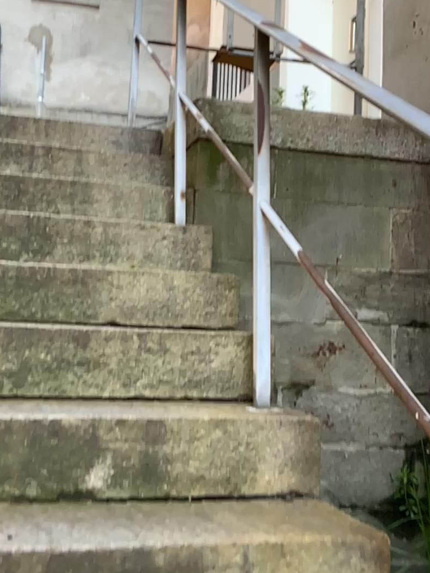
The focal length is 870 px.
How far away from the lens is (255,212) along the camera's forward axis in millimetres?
1965

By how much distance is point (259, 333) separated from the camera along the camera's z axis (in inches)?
79.0

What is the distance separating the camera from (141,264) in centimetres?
261

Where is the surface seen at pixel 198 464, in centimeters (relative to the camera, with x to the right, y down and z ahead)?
(-3, 36, 181)

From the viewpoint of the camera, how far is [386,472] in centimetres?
321

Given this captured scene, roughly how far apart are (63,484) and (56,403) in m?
0.18

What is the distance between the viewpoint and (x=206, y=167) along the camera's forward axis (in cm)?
335

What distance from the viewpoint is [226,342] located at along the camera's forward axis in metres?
2.23

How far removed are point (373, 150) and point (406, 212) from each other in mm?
270

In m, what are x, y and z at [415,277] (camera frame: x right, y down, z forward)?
(0.77, -0.04, 3.32)

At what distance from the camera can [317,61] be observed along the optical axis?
5.47 feet

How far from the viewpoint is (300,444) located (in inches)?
75.0

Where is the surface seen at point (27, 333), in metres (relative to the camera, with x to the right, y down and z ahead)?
(-0.45, 0.11, 2.09)

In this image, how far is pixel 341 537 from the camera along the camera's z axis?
5.27 feet
